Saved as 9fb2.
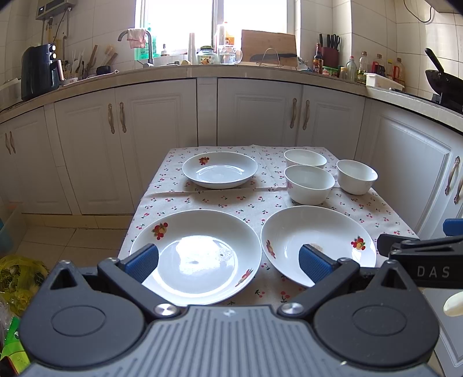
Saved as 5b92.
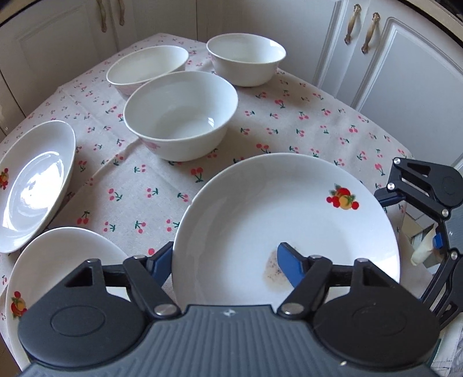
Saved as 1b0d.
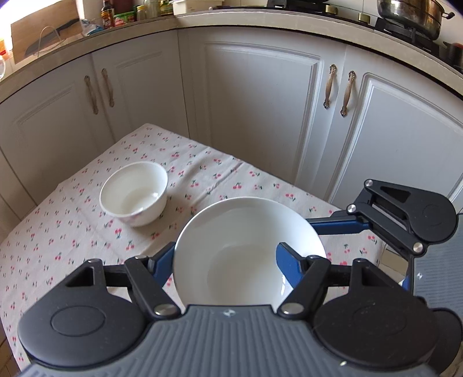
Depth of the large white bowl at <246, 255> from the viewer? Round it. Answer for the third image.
7 in.
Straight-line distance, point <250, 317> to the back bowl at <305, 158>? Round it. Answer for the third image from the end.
22 in.
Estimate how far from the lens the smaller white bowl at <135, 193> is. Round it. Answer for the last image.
14 in.
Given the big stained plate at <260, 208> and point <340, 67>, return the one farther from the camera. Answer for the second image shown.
Point <340, 67>.
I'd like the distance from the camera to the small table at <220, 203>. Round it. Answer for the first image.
17 in.
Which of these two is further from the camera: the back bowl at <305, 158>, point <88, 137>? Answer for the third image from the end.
Point <88, 137>.
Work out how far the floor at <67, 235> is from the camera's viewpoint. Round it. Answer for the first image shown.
42 in.
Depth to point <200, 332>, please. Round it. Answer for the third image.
2 in.
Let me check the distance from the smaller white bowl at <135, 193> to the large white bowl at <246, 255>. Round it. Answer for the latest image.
10 in.
